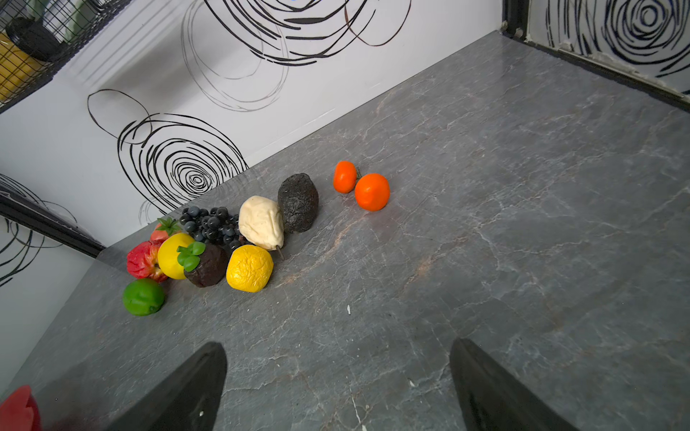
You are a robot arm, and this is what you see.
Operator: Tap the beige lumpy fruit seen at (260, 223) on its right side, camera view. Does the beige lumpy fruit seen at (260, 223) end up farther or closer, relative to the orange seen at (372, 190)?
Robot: farther
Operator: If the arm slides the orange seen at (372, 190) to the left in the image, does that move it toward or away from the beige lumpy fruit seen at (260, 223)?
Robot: toward
